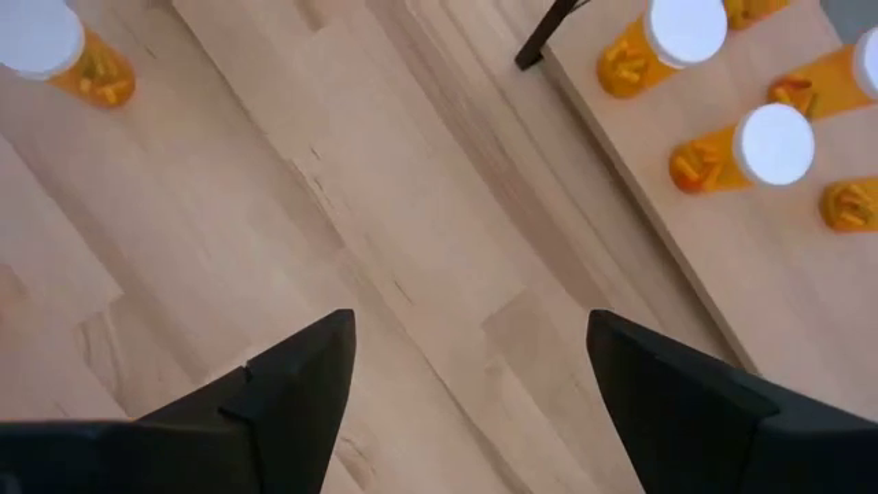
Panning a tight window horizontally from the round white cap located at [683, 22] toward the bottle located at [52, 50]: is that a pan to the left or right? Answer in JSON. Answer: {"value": "left"}
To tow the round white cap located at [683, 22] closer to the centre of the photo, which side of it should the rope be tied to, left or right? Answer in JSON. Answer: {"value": "left"}
